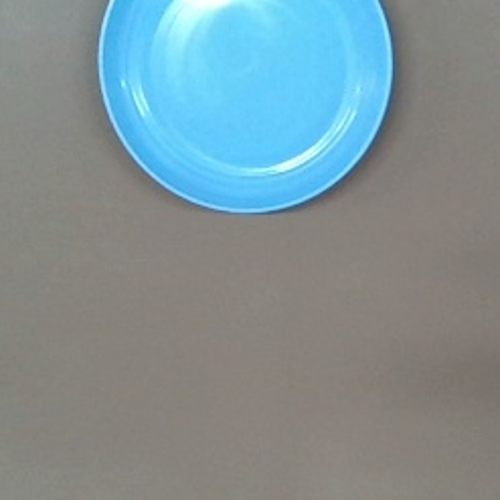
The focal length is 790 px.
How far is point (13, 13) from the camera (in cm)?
54.6
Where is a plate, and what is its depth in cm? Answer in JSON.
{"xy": [243, 47], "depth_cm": 54.1}
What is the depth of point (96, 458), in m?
0.631
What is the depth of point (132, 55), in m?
0.540
